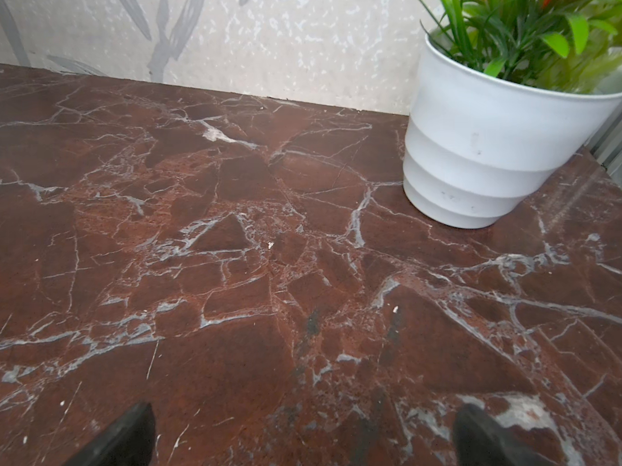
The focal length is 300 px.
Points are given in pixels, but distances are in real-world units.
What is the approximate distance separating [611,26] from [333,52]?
0.28 m

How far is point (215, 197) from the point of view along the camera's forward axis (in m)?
0.27

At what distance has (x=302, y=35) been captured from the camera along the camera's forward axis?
38.2 cm

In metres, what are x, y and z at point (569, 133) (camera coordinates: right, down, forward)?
(0.153, -0.055, 0.188)

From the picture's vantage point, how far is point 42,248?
8.51 inches

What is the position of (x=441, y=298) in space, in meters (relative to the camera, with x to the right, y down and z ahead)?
(0.092, 0.044, 0.219)

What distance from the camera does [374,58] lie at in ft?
1.28

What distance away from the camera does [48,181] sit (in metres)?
0.27

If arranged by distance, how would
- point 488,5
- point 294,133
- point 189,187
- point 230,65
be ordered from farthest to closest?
point 230,65
point 294,133
point 189,187
point 488,5

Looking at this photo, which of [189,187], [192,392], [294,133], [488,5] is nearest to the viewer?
[192,392]

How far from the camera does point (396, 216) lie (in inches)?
10.74

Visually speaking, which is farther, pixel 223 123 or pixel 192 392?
pixel 223 123

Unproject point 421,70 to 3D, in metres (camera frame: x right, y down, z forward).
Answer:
(0.079, -0.109, 0.225)

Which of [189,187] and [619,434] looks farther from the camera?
[189,187]

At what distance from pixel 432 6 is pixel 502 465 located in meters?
0.41

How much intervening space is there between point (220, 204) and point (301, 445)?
183 millimetres

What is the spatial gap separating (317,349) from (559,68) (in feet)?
0.74

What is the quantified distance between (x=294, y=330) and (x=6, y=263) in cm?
20.8

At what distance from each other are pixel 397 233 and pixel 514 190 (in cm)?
8.6

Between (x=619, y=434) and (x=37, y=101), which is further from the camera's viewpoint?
(x=37, y=101)

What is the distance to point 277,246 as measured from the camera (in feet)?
0.78

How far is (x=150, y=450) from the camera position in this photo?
0.09 meters

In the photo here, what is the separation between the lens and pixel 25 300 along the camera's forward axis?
0.19 meters
